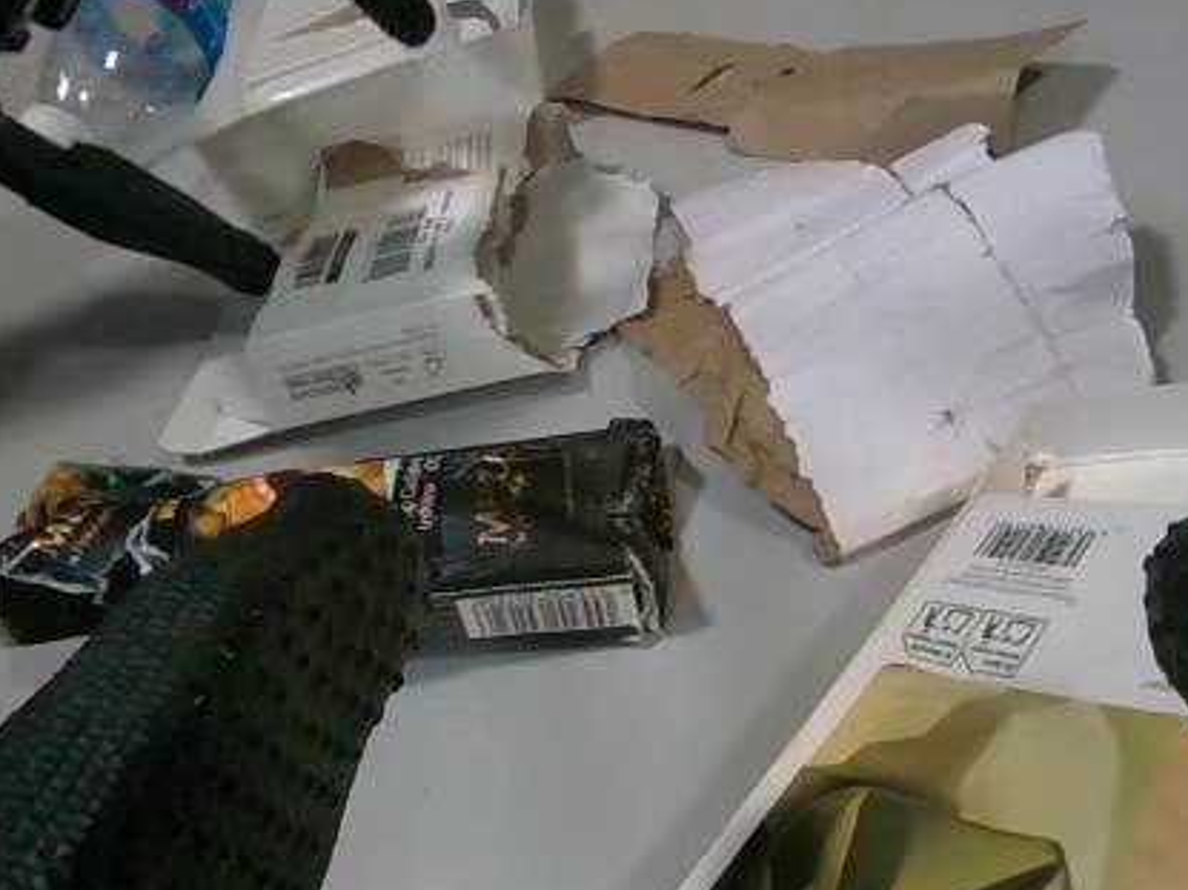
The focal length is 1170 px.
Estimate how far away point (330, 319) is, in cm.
25.6
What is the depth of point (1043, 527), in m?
0.169
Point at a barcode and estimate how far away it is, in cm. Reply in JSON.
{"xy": [1049, 545], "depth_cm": 16.5}
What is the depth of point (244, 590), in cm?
7.6
